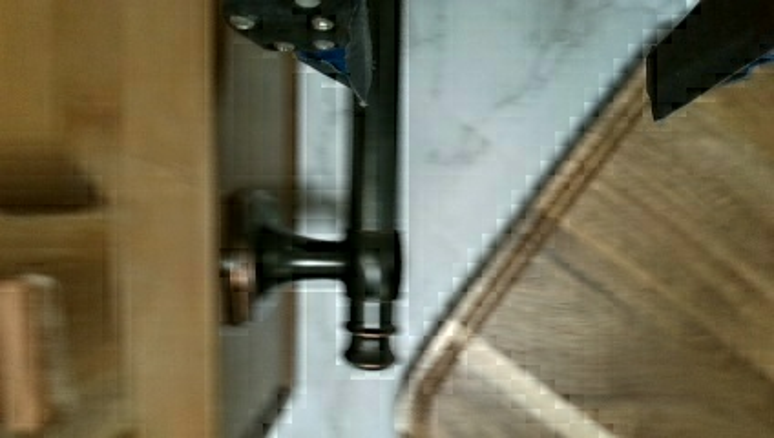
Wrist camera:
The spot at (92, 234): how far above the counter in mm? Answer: 135
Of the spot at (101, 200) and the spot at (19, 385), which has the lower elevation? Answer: spot at (101, 200)
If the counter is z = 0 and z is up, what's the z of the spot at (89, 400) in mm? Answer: 144
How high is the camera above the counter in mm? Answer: 299
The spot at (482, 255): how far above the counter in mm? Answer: 0
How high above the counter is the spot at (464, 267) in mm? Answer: 0
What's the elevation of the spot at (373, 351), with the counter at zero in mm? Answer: 84
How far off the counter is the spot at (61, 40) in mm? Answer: 126
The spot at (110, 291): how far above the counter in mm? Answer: 128
